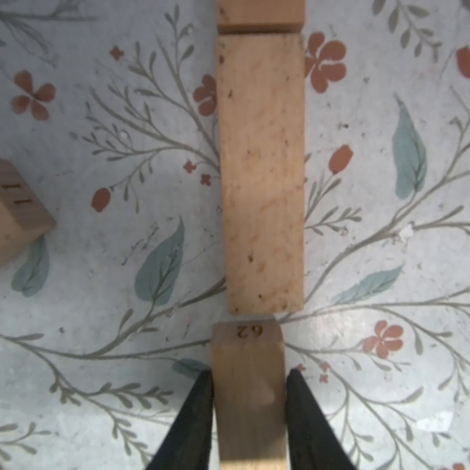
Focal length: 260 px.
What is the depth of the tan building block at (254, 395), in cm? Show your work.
Actual size ≈ 2.2 cm
Edge pixels: (214, 397), (285, 394)
Size in the image = √((285 − 214)² + (397 − 394)²) = 71 px
Depth = focal length × actual size ÷ size in the image = 260 × 2.2 ÷ 71 = 8.1 cm
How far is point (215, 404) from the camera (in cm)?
8.4
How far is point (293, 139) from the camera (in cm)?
7.4
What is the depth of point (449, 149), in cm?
8.9
